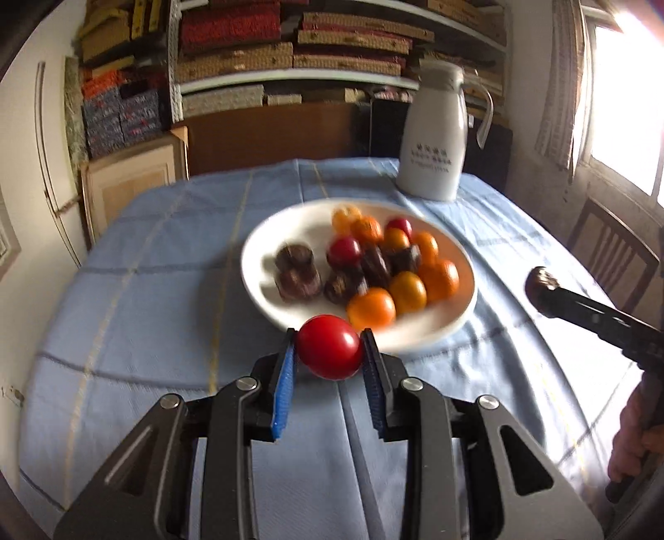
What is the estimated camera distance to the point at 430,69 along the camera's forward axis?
34.4 centimetres

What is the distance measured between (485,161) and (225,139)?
4.566 ft

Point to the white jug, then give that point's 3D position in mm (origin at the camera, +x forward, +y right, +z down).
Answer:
[433,136], at (406, 201, -260)

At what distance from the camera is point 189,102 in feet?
2.829

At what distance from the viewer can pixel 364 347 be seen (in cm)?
11.1

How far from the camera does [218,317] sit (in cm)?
23.9

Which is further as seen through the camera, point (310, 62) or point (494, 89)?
point (494, 89)

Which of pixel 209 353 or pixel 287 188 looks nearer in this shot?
pixel 209 353

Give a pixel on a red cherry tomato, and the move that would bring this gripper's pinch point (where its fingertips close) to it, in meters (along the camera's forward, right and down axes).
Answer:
(329, 347), offset (-0.025, 0.001, -0.003)

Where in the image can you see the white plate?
(265, 291)

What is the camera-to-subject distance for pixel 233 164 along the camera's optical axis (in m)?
1.058

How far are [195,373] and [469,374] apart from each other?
245mm

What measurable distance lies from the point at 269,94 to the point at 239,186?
2.716 ft

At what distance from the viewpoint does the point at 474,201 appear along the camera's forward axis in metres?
0.499

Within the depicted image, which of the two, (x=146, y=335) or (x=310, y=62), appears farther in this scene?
(x=310, y=62)

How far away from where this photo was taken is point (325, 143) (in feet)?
3.640

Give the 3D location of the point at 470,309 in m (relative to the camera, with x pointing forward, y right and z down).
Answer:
(0.207, 0.130, 0.033)

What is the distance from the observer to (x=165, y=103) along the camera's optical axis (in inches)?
33.04

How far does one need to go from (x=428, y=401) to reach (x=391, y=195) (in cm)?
47.2

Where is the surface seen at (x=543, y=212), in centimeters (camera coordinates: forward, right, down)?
(110.8, 130.3, -37.1)

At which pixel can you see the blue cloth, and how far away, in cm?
(165, 291), 26.0 cm
